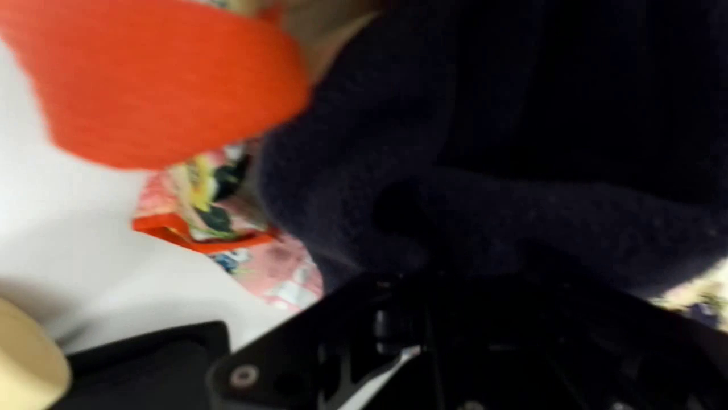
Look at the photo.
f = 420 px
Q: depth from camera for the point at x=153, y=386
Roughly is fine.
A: It's about 0.38 meters away.
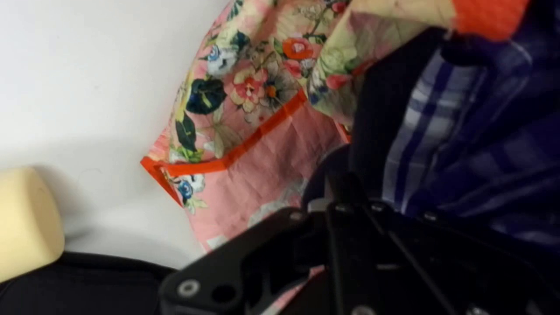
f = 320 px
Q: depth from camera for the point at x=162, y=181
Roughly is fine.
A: It's about 0.34 meters away.
